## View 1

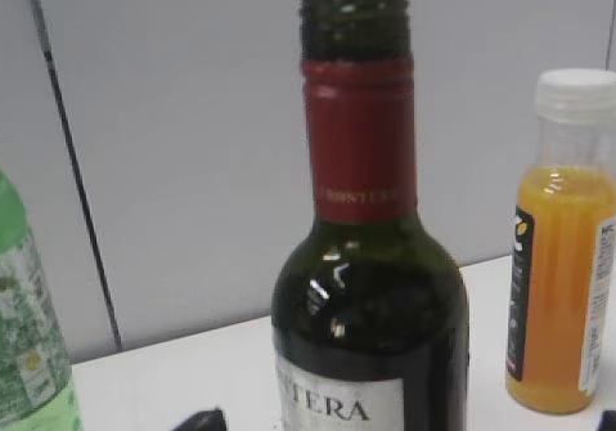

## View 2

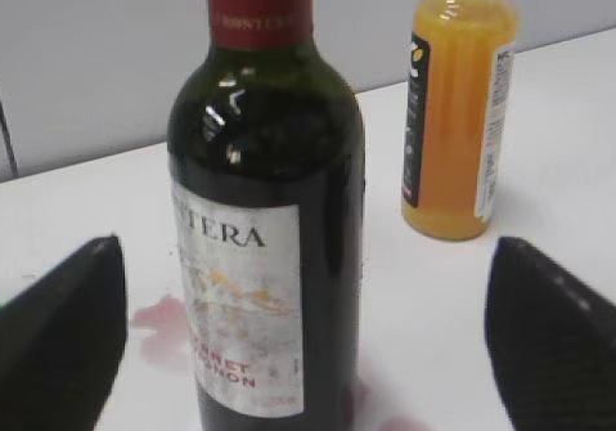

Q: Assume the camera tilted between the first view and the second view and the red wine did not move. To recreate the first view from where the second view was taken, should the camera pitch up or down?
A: Up.
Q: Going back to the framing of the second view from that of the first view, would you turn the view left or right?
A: Right.
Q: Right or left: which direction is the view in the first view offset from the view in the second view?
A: Left.
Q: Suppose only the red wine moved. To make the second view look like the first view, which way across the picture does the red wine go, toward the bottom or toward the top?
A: Toward the bottom.
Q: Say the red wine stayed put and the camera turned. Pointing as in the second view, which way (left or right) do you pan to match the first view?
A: Left.
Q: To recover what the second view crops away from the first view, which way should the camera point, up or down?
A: Up.
